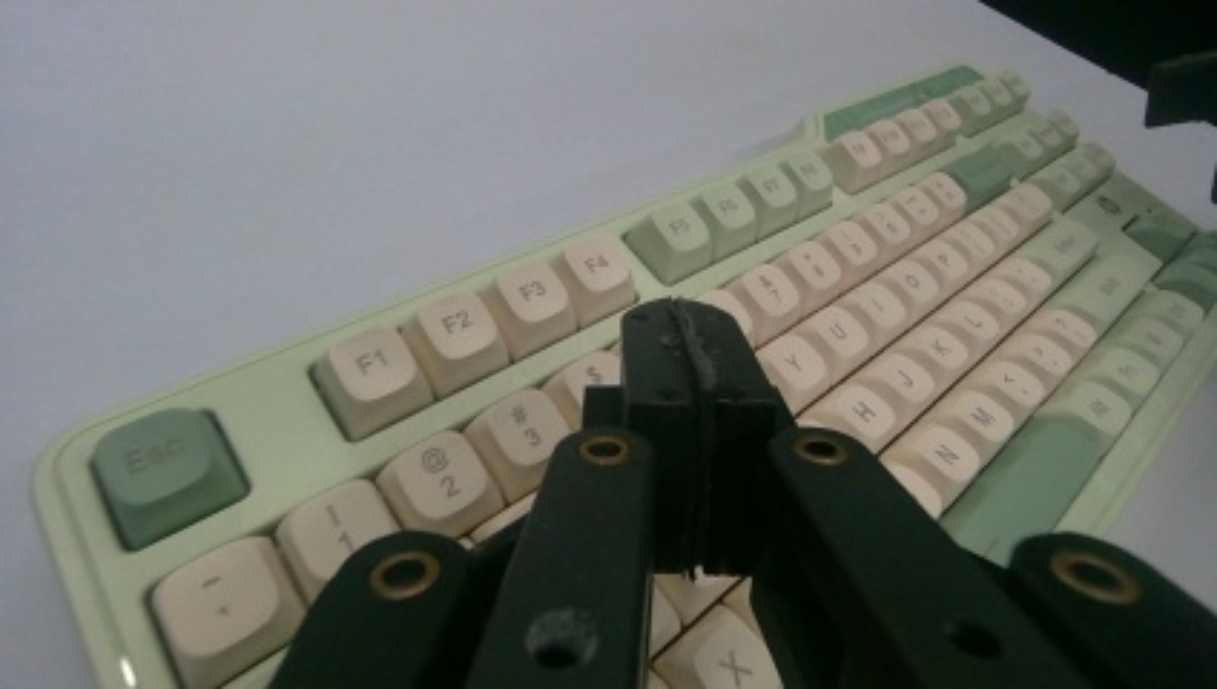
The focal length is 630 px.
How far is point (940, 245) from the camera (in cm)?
19.3
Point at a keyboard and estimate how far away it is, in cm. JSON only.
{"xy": [965, 285], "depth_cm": 19.3}
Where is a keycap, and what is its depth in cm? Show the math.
Pixel: (167, 469)
Edges: (139, 420), (190, 523)
Apparent size = sqrt((190 - 139)^2 + (523 - 420)^2) = 115 px
Real size: about 1.9 cm
Depth = focal length * real size / apparent size = 630 * 1.9 / 115 = 10.4 cm
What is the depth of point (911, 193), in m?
0.201
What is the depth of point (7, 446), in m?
0.135
